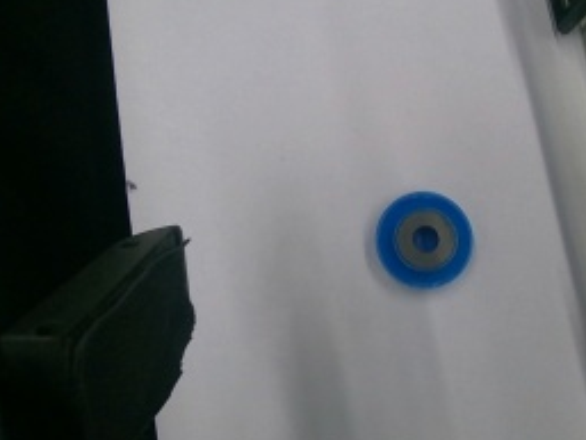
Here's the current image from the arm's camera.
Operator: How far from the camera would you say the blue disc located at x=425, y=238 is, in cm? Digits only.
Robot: 14.8
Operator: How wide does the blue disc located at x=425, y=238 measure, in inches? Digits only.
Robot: 1.1
